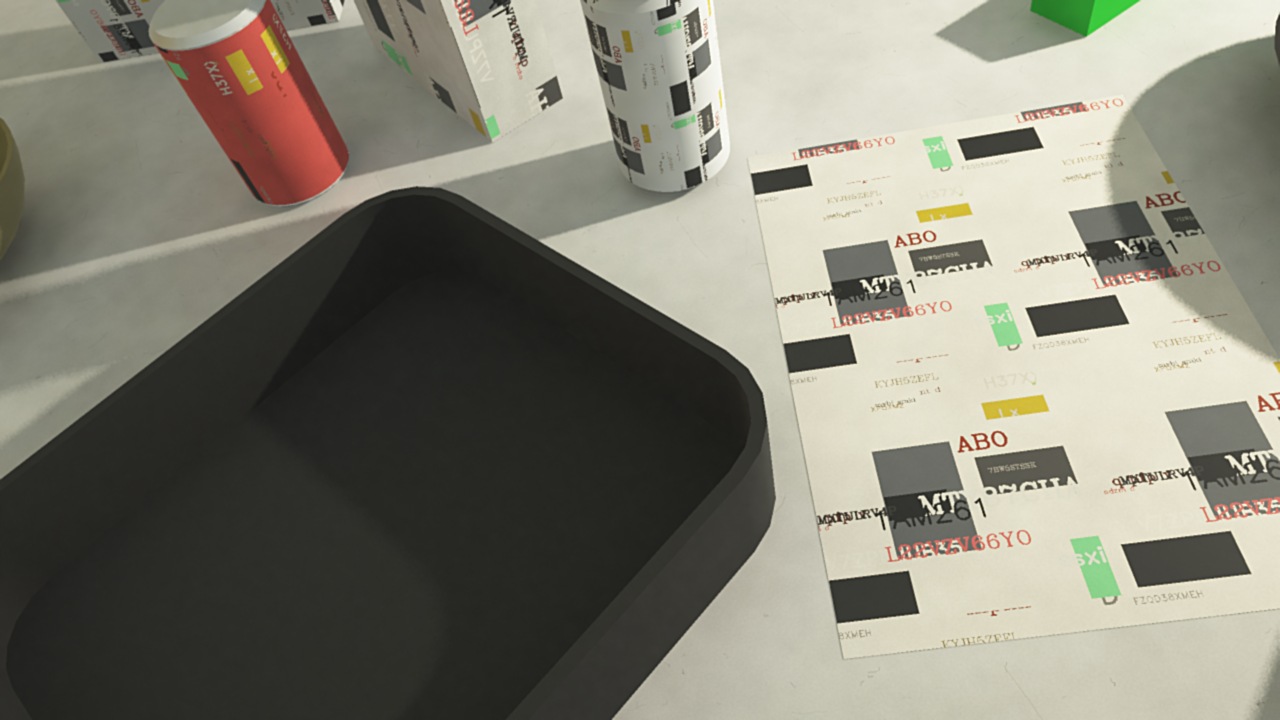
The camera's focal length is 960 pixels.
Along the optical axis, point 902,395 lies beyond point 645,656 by 7.2 centimetres.
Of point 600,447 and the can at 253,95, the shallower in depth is point 600,447.
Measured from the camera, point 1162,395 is 41.8 centimetres away.
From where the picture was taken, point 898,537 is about 39.9 centimetres away.
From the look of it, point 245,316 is 46.8 centimetres from the camera.
